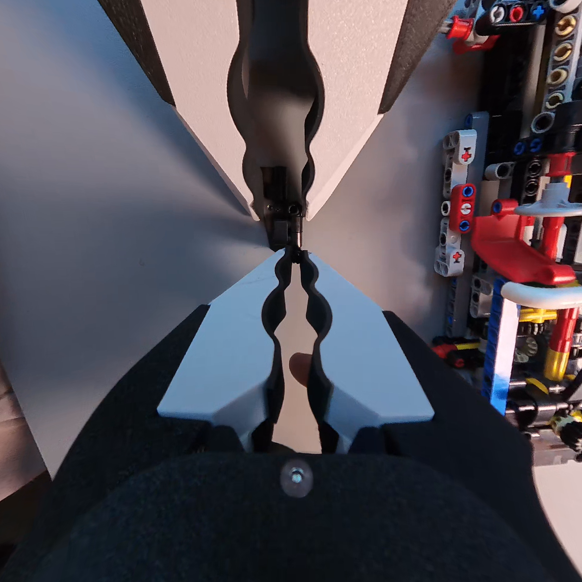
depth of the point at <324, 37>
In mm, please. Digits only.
73
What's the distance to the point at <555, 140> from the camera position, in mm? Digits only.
98
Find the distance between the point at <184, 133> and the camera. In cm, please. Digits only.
13.8
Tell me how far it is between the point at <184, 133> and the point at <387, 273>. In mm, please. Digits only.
131
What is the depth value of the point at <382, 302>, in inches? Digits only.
6.7
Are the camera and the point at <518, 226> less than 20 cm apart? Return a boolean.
True
